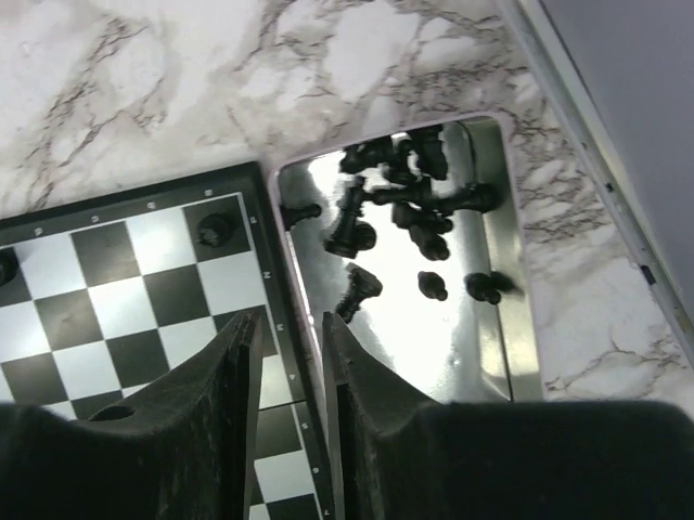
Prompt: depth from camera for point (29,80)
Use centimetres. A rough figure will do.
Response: approximately 24 cm

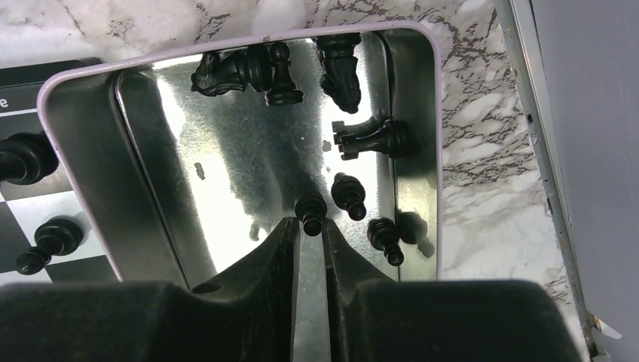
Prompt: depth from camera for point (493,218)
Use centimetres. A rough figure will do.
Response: approximately 19 cm

